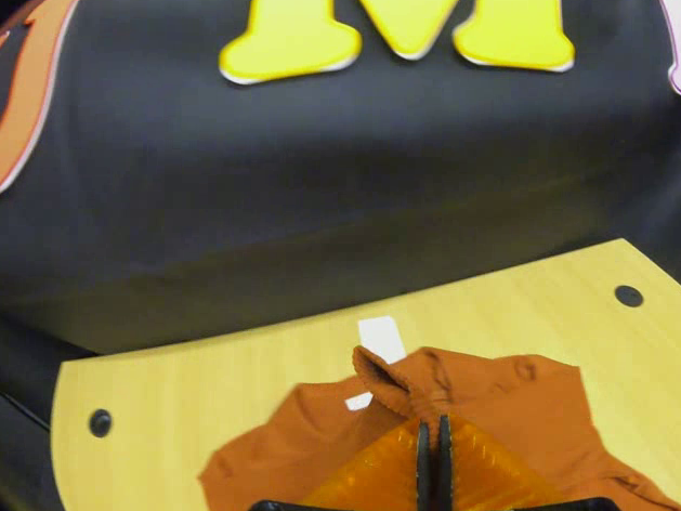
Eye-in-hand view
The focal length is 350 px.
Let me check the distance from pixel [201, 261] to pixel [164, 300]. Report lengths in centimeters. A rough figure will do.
9 cm

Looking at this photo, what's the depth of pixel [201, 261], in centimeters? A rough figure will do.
39 cm

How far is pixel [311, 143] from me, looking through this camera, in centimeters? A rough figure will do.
33 cm

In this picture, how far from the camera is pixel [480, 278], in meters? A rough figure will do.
0.50 m

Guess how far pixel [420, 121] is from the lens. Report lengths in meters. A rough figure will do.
0.33 m

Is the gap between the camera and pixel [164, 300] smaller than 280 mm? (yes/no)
no

